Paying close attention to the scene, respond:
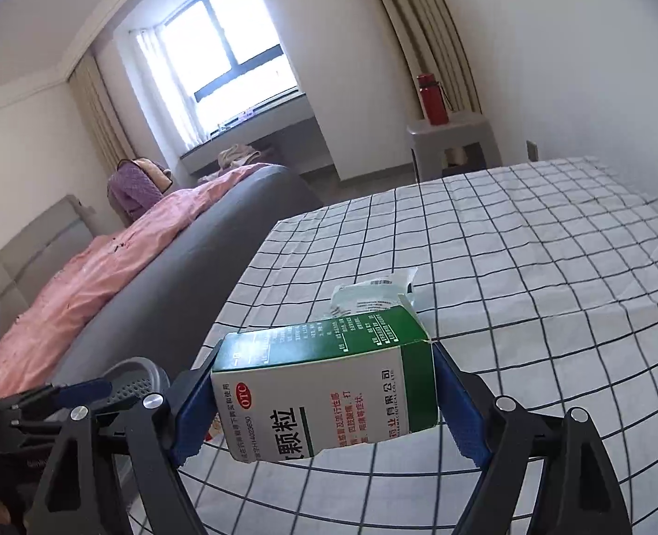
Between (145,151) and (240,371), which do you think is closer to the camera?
(240,371)

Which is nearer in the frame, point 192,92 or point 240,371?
point 240,371

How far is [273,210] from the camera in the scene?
3.232 ft

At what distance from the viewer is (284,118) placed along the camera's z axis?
1.992 m

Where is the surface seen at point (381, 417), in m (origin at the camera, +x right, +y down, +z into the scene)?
(0.019, 0.053, 0.090)

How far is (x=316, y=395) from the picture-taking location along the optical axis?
9.0cm

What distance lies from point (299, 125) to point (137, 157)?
64.39 inches

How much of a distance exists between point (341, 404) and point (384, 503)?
11.9 cm

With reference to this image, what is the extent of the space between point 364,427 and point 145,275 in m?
0.682

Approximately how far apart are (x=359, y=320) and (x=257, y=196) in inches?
35.51

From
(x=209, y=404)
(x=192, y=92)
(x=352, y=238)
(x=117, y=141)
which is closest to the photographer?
(x=209, y=404)

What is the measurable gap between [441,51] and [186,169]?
2378mm

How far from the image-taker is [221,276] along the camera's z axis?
716mm

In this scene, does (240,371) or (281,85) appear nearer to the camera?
(240,371)

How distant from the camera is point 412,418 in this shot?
0.295 feet

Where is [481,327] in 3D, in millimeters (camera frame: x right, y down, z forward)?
(130, 51, 215)

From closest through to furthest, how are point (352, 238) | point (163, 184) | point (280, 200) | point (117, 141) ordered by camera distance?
1. point (352, 238)
2. point (280, 200)
3. point (163, 184)
4. point (117, 141)

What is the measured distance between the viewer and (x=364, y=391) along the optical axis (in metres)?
0.091

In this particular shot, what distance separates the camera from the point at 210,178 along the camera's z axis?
86.22 inches

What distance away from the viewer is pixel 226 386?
8.8 cm

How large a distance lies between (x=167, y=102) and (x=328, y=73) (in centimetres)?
165.3

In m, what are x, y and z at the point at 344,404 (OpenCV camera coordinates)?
(0.005, 0.047, 0.090)

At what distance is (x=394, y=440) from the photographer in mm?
172
